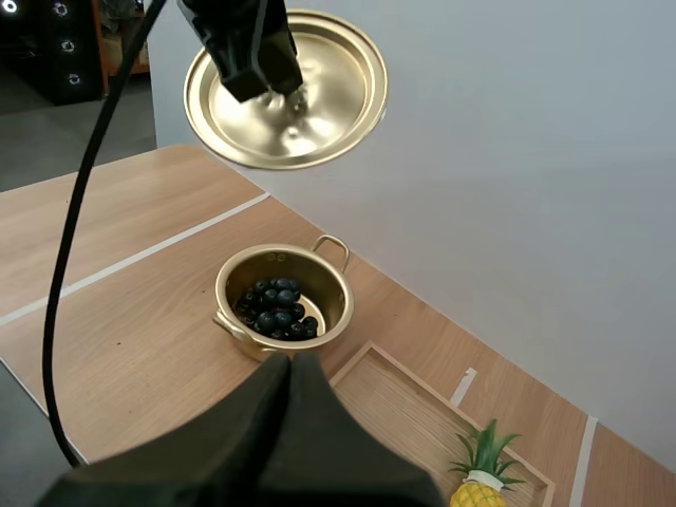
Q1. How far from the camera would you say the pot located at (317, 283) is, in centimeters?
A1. about 56.1 cm

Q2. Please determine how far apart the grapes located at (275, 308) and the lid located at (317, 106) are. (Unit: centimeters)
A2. about 24.9 cm

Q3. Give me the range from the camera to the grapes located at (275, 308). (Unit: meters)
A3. about 0.495 m

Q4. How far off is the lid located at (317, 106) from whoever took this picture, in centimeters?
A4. about 34.4 cm

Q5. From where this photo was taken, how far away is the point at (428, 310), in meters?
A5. about 0.631 m

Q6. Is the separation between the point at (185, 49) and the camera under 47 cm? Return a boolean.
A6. false

